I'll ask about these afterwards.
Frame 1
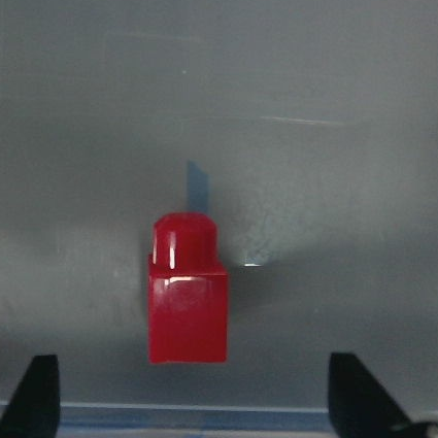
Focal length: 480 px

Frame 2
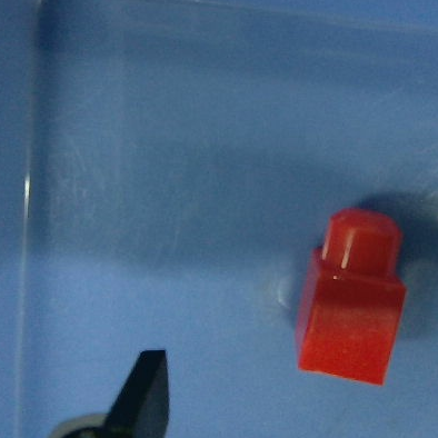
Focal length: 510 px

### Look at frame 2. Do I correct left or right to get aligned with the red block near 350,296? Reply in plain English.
Looks like right.

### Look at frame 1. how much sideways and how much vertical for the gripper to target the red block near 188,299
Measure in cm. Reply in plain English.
I'd say 0.1 cm to the left and 1.3 cm up.

